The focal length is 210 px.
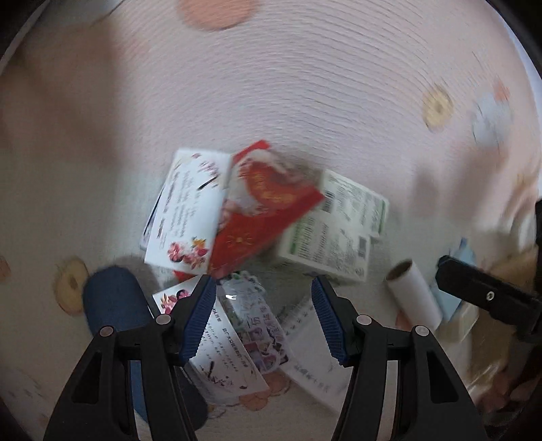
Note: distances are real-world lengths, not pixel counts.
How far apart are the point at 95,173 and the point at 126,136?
5.9 cm

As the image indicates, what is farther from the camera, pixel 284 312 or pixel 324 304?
pixel 284 312

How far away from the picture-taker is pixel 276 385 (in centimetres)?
15.3

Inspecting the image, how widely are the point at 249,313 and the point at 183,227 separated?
9.1 cm

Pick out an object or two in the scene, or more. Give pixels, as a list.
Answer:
- white floral box [186, 210]

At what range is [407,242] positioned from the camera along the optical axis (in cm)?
24.8

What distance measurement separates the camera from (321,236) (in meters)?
0.170

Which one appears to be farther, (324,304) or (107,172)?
(107,172)

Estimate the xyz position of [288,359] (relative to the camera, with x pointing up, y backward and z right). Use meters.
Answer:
(-0.121, -0.158, 0.019)

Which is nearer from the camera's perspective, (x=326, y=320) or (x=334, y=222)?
(x=326, y=320)

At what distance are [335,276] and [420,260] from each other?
185 mm

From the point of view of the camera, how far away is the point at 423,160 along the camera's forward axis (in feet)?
0.730

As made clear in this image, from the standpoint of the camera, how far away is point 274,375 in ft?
0.516

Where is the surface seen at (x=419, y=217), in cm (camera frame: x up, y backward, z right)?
(1.1, -26.7, 24.2)

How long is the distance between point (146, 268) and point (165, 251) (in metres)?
0.032

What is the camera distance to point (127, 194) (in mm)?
186

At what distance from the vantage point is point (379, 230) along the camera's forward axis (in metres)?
0.195

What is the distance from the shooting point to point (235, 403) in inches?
5.47
